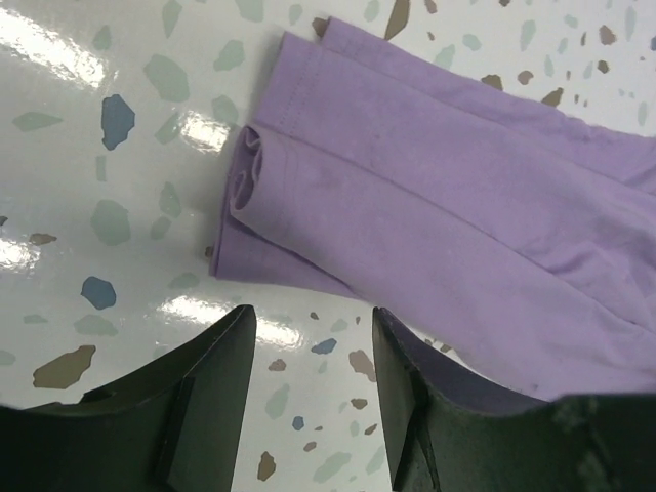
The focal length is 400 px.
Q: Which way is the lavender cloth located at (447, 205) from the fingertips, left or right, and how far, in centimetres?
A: It's 8.0 centimetres to the right.
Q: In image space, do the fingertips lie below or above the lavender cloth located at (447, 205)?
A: In the frame, the fingertips are below the lavender cloth located at (447, 205).
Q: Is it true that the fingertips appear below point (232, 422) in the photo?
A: No.
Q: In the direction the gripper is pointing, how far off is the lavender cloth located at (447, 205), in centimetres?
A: I'd say 10.7 centimetres.
